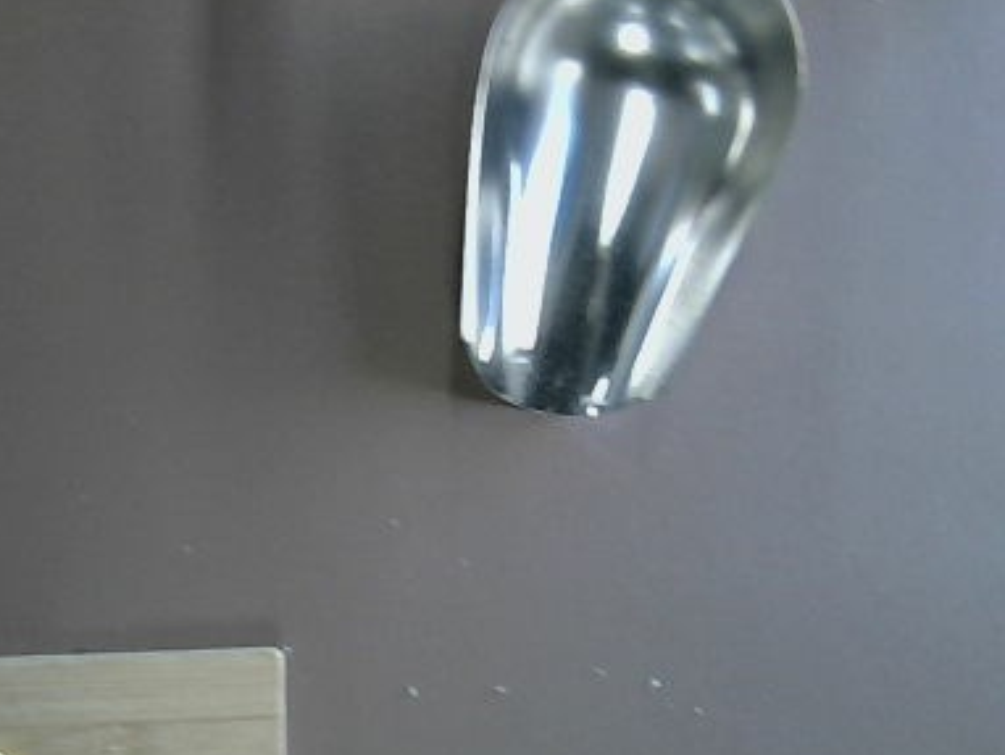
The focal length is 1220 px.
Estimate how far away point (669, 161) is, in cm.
38.3
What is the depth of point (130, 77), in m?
0.39
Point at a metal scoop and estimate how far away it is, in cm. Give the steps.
Location: (637, 77)
Edges: (471, 144), (770, 171)
Apparent size = sqrt((770 - 471)^2 + (171 - 144)^2) = 300 px
Physical size: about 9.5 cm
Distance = focal length * physical size / apparent size = 1220 * 9.5 / 300 = 38.6 cm
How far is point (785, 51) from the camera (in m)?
0.37
